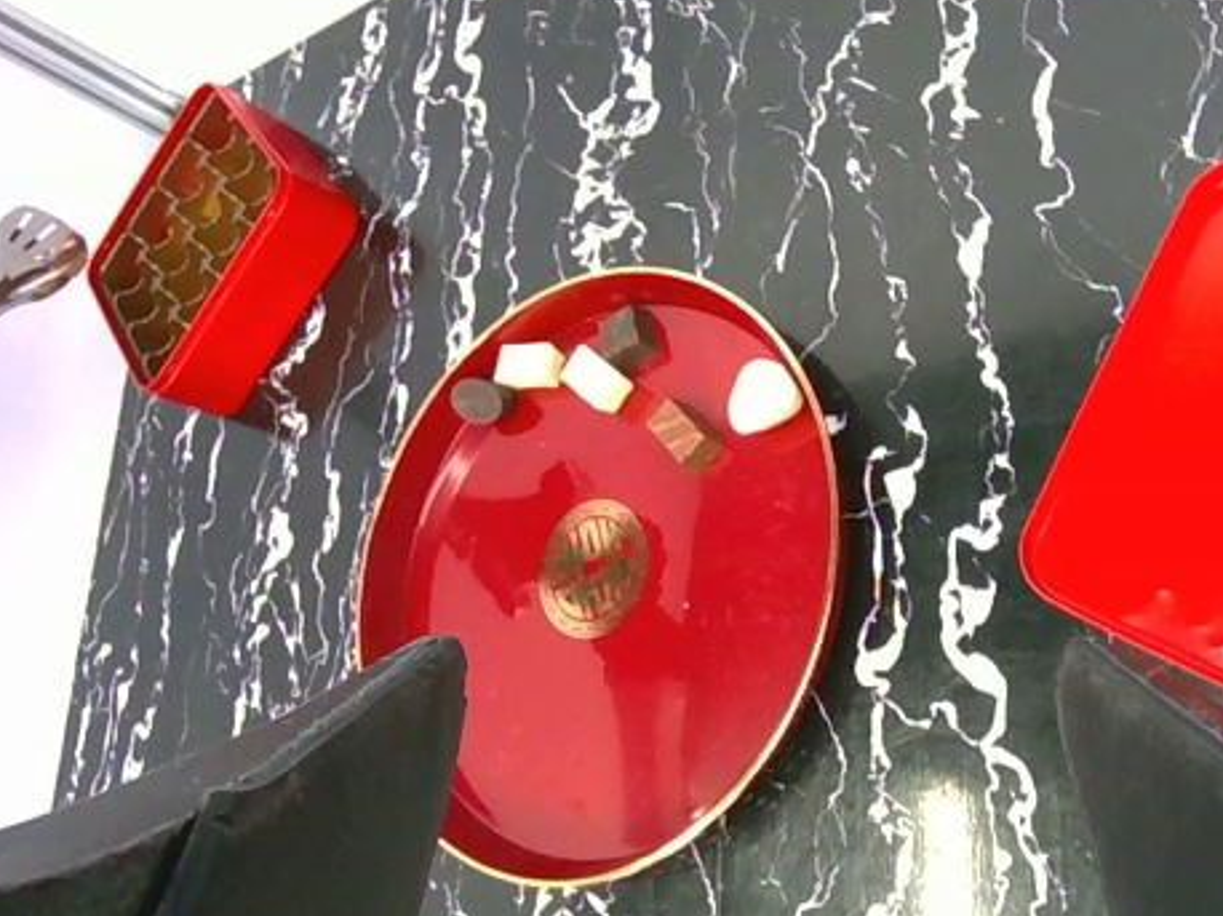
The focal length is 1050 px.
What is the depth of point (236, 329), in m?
0.70
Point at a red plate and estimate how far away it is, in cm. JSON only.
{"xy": [636, 602], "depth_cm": 50.6}
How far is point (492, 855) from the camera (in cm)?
49.8
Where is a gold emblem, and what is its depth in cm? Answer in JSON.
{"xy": [594, 554], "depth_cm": 52.6}
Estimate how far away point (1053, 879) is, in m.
0.38
